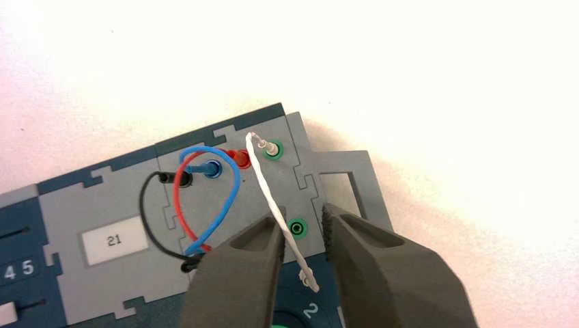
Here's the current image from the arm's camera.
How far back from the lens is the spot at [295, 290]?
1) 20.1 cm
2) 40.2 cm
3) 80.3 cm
1) 20.1 cm
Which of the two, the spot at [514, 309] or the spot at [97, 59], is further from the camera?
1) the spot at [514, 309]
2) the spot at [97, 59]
2) the spot at [97, 59]
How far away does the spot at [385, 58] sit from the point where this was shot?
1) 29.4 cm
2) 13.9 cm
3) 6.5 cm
1) 29.4 cm
